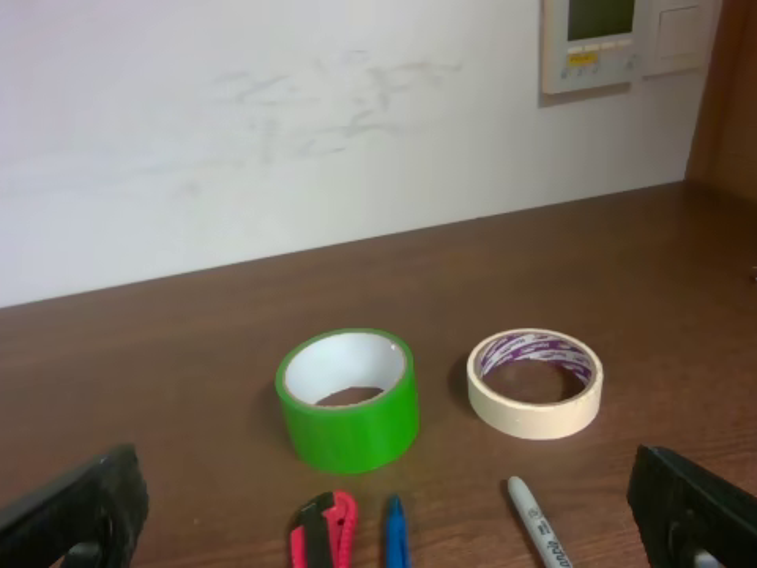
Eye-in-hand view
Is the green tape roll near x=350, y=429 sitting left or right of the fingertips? left
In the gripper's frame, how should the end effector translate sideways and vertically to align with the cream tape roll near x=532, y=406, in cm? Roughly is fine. 9 centimetres to the right and 13 centimetres down
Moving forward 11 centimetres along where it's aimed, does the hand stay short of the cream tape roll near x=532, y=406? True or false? true
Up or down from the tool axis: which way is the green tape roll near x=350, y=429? down
